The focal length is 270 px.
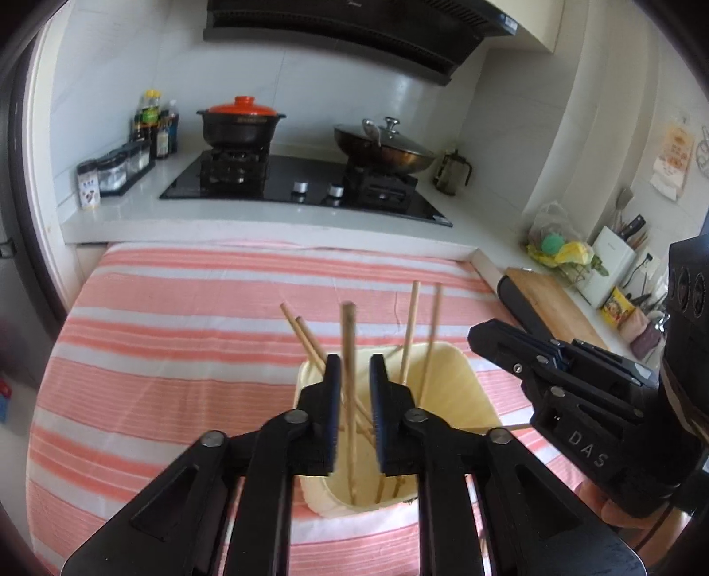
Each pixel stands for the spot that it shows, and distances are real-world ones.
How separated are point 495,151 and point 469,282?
1.963ft

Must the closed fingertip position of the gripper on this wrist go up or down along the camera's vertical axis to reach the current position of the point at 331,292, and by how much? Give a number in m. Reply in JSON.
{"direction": "up", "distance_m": 0.037}

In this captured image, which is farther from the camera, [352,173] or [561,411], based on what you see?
[352,173]

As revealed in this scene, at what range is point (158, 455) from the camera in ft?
0.64

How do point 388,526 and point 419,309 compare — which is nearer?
point 388,526

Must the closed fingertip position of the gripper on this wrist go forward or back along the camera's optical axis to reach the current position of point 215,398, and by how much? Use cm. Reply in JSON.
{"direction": "forward", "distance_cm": 14.1}

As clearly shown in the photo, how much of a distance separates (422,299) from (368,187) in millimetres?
397

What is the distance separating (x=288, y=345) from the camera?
1.189 feet

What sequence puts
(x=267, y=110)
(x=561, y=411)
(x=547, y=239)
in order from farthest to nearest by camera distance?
(x=547, y=239), (x=267, y=110), (x=561, y=411)

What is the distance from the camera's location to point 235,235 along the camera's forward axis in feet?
1.60

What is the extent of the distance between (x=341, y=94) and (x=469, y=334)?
1.01 metres

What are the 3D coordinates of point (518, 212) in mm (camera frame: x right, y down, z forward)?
(553, -270, 760)

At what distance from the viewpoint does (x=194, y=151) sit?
2.536 ft

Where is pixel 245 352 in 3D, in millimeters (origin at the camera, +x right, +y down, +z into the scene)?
(-139, 77, 333)

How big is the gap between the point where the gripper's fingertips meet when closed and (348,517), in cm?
21.0

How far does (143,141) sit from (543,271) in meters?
1.26

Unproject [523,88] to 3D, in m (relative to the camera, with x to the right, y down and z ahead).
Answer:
(0.616, -0.738, 0.628)

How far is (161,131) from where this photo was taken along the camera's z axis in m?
0.62

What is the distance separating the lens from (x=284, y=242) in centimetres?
52.6

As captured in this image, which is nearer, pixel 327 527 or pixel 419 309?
pixel 327 527

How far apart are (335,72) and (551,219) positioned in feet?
2.97

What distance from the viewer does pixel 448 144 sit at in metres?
1.02

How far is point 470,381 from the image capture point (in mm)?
235

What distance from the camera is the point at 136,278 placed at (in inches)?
14.30

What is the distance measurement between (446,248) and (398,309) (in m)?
0.26

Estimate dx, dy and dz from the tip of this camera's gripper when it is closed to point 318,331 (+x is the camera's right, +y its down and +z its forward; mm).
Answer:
(-49, 21, 266)

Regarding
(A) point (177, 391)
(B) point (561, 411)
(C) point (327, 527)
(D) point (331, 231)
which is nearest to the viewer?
(B) point (561, 411)
